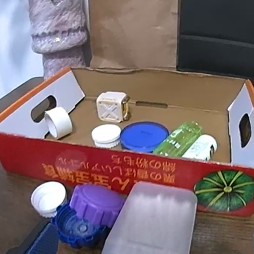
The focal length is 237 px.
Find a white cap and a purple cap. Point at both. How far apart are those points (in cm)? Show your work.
White cap: pixel (105, 136), depth ≈ 31.5 cm
Purple cap: pixel (94, 203), depth ≈ 19.7 cm
Difference across the image ≈ 6.8 cm
Depth difference = 31.5 − 19.7 = 11.8 cm
Distance = √(difference across the image² + depth difference²) = √(6.8² + 11.8²) = 13.6 cm
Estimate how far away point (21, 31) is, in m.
0.54
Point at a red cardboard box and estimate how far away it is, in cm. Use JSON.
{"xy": [130, 174], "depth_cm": 22.0}
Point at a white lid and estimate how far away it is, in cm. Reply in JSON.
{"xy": [49, 197], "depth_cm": 22.7}
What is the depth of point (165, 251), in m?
0.16
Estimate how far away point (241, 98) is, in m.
0.35
